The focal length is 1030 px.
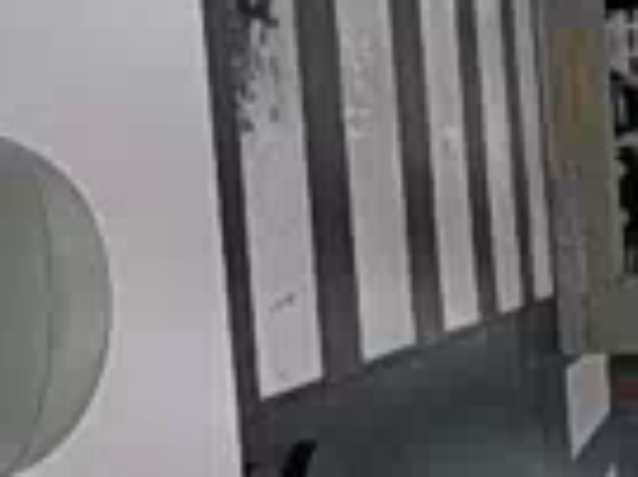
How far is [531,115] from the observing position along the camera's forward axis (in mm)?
6026

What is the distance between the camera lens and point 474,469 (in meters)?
4.279

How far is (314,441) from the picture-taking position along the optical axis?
2.696 meters

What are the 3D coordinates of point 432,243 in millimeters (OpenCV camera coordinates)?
(384, 22, 3895)

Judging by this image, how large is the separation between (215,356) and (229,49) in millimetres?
1945

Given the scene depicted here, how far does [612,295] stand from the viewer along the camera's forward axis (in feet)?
21.699

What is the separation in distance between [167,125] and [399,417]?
2.997 metres

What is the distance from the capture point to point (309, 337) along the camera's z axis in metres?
2.704

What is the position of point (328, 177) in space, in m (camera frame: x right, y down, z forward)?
(0.012, -0.168, 2.943)

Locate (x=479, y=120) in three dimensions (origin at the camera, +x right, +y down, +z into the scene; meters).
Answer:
(0.661, -0.507, 4.755)

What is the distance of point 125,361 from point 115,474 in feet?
0.155

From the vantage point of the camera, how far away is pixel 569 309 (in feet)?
21.163

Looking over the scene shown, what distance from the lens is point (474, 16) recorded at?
4824 mm

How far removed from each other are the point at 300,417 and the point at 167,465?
2197 millimetres

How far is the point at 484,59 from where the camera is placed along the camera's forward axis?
497.8 cm

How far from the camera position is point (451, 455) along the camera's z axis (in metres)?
3.934
